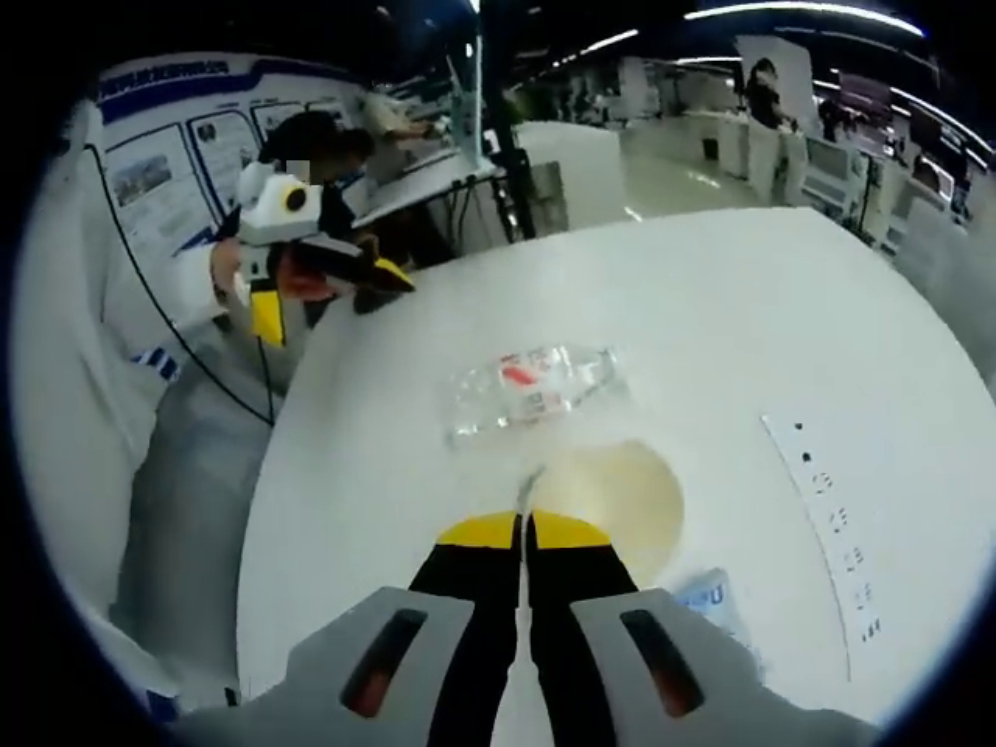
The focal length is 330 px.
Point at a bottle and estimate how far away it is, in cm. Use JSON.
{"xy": [537, 386], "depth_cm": 26.8}
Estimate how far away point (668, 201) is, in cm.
243.8
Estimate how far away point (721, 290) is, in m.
0.377
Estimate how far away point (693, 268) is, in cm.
42.2
